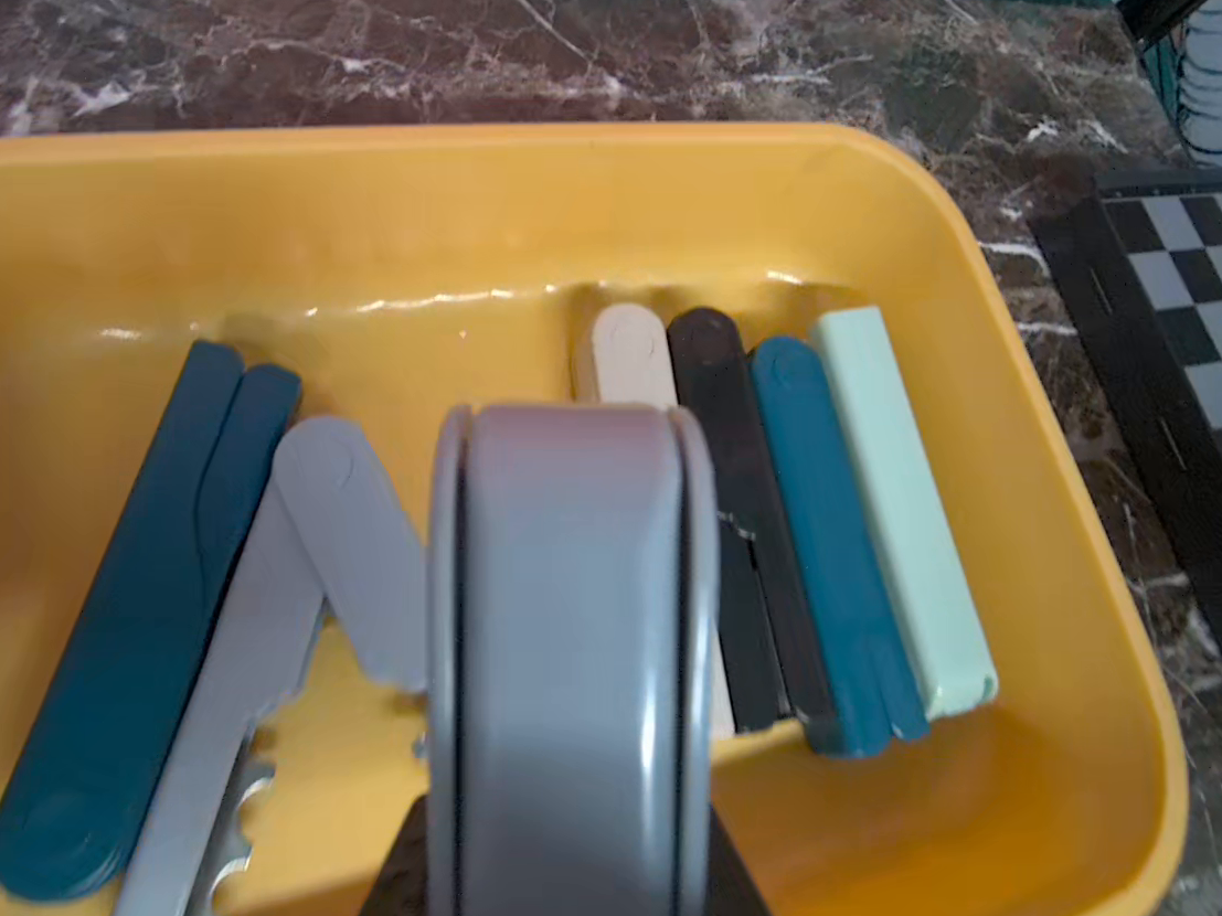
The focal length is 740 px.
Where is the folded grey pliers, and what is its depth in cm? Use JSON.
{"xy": [574, 641], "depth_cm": 6.9}
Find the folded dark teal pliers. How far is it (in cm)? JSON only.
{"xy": [142, 618], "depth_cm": 20.0}
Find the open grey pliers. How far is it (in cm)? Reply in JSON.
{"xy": [229, 687], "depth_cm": 20.3}
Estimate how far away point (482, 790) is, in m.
0.068
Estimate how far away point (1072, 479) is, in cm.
24.7
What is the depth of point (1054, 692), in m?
0.251
